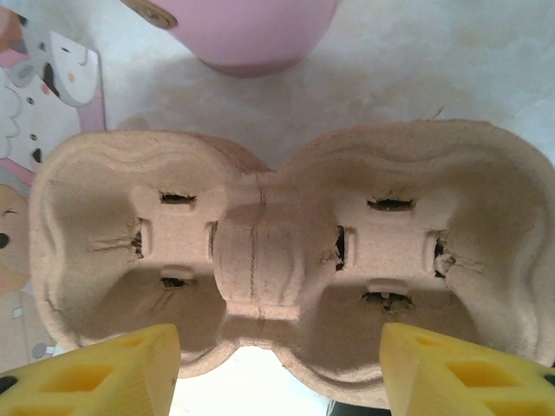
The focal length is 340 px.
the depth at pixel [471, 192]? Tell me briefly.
Somewhere near 136 millimeters.
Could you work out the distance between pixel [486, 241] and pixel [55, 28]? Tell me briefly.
Just about 291 millimeters.
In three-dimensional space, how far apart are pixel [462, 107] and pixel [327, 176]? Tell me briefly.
~113 millimeters
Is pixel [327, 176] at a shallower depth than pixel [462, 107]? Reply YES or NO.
YES
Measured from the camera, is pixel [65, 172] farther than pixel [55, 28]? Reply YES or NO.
NO
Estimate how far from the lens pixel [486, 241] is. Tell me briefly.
Estimated at 131 millimeters.
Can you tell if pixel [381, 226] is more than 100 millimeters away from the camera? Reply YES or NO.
YES
